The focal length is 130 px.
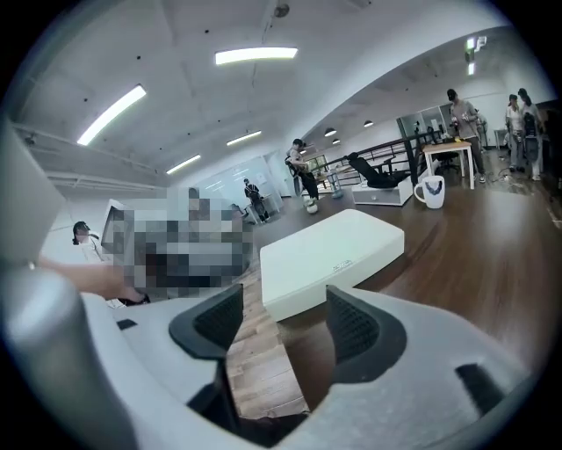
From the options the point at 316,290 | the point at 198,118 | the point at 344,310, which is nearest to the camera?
the point at 344,310

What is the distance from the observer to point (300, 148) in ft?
8.07

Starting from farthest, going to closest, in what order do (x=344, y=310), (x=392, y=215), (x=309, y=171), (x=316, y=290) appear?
(x=309, y=171) > (x=392, y=215) > (x=316, y=290) > (x=344, y=310)

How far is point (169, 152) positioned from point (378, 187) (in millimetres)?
5944

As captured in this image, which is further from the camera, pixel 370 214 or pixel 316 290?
pixel 370 214

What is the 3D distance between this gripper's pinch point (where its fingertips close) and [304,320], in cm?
17.5

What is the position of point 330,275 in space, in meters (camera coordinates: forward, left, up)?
(0.218, -0.086, -0.098)

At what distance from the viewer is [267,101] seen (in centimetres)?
338.7

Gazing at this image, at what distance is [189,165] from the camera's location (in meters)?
4.27

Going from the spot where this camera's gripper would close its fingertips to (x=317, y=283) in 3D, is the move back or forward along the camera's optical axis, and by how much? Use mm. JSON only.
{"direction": "forward", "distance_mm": 110}

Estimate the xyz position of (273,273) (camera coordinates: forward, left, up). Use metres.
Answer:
(0.286, 0.019, -0.120)

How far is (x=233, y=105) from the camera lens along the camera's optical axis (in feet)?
9.98

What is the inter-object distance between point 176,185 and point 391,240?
20.162ft

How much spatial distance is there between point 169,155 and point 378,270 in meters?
6.06

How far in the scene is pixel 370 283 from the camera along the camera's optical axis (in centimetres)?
21.9

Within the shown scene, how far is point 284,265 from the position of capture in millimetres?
298

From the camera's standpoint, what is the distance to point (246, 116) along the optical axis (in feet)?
12.84

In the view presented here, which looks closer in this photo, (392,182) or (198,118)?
(392,182)

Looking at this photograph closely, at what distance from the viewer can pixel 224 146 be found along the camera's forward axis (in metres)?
4.44

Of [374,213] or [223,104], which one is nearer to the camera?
[374,213]

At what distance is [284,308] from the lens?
0.718 ft

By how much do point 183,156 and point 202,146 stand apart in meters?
0.81

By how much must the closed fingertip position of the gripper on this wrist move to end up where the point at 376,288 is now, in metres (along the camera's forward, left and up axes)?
(0.095, -0.184, -0.075)

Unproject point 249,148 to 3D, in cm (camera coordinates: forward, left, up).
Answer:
(472.2, 126.3, 280.4)

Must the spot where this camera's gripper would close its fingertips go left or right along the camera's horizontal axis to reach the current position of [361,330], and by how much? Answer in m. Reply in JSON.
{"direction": "right", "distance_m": 0.047}

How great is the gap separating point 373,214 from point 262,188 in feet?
16.30

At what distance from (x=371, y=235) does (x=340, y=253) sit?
87 mm
